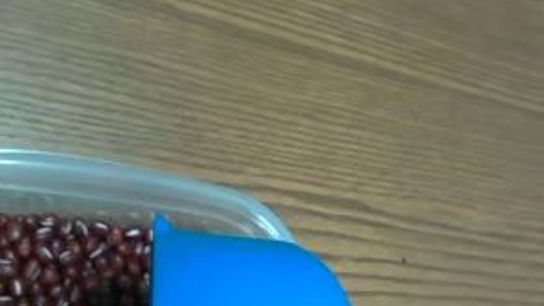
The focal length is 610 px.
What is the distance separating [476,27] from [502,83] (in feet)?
0.14

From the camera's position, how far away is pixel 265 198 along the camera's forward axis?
308 millimetres

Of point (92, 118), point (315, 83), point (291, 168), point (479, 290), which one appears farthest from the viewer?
point (479, 290)

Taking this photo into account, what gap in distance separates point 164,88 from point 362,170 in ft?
0.40

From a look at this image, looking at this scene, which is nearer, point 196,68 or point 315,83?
point 196,68

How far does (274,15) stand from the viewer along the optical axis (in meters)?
0.34

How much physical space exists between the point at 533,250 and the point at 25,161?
33.6 centimetres

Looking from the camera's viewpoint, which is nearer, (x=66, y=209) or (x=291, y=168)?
(x=66, y=209)

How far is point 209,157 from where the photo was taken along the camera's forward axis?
0.30 meters

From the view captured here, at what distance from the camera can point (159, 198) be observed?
0.663ft

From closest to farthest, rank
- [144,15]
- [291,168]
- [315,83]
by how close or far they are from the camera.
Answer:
[144,15], [291,168], [315,83]

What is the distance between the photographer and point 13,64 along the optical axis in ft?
0.84

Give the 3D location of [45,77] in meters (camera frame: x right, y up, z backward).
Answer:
(-0.101, 0.034, -0.262)

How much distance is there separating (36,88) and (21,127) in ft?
0.07

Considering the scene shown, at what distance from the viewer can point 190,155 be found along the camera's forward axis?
0.958 feet

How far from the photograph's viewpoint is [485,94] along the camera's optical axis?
42.3 cm

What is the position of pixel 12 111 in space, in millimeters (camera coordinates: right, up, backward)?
(-112, 19, -250)

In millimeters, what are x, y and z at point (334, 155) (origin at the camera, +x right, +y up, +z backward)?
(32, -2, -340)

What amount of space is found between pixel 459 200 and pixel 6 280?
277mm

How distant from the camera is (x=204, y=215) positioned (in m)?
0.21

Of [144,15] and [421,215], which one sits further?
[421,215]

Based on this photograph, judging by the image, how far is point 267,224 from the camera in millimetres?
216

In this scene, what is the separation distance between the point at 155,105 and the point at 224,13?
0.07 metres
